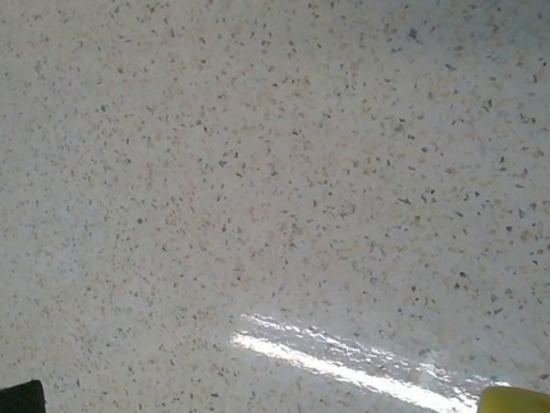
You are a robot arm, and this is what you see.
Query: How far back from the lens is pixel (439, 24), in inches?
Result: 8.0 in
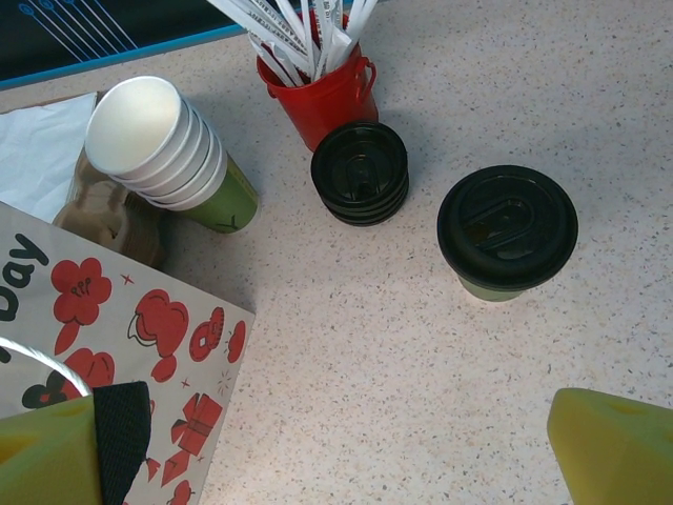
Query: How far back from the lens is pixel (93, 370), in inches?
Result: 9.7 in
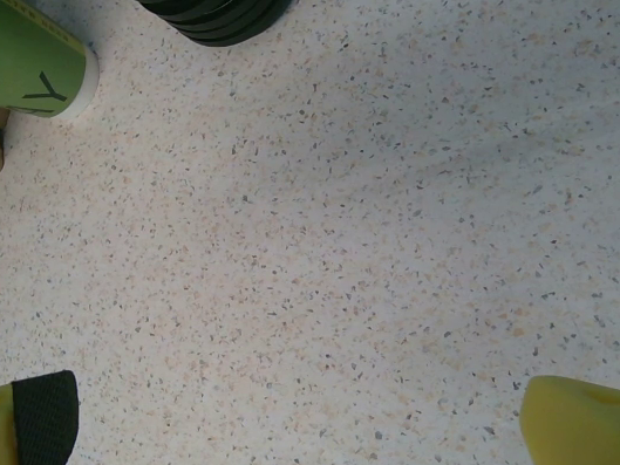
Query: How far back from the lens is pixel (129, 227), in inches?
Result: 11.8 in
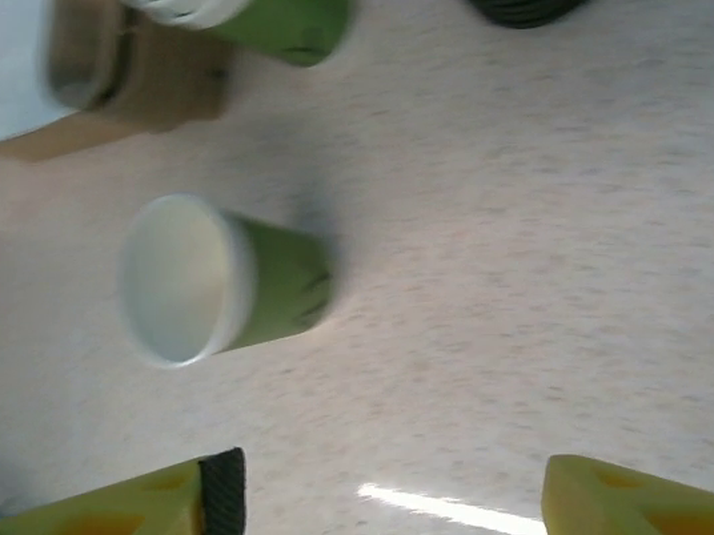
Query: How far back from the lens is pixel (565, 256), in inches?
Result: 10.4 in
